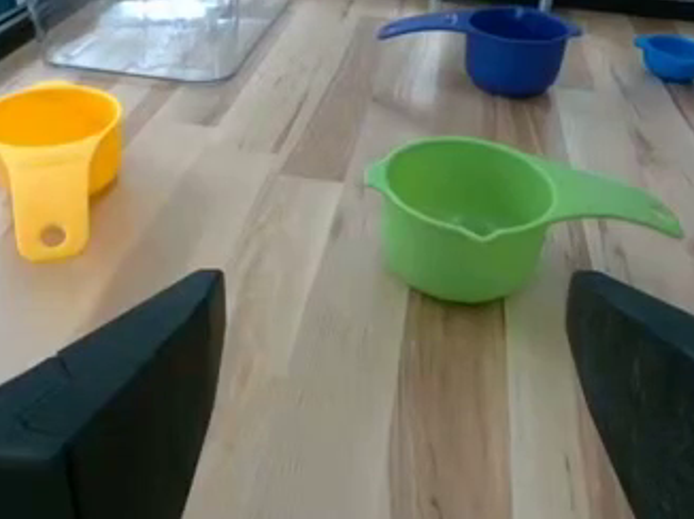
Compute the distance along the gripper's forward axis from the finger tips to the green cup at pixel [477, 196]. [m] A rough figure will do. Number only.
0.23
Fingertips to the yellow cup at pixel [47, 126]: how far in m? A rough figure will do. Number only.
0.33
Relative to the gripper, how far over to the left or right is the green cup at pixel [477, 196] in m? A rough figure will do. Number only. Count right as positive.
0.06
